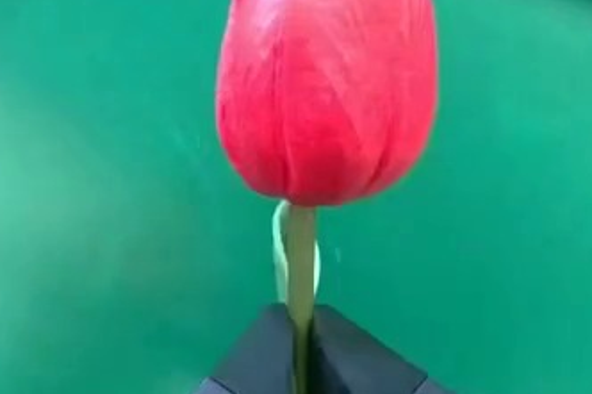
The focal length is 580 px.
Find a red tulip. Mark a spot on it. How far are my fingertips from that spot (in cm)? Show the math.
Where the fingertips would meet: at (310, 334), depth ≈ 10.9 cm
Red tulip: at (325, 70), depth ≈ 8.4 cm
Ahead = object depth - fingertip depth = 8.4 - 10.9 = -2.5 cm
Right of the fingertips ≈ 0.0 cm
Down from the fingertips ≈ -4.3 cm
Total distance = sqrt(ahead^2 + right^2 + down^2) = sqrt((-2.5)^2 + 0.0^2 + (-4.3)^2) = 5.0 cm
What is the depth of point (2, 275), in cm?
14.6
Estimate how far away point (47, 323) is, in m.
0.145
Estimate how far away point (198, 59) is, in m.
0.147
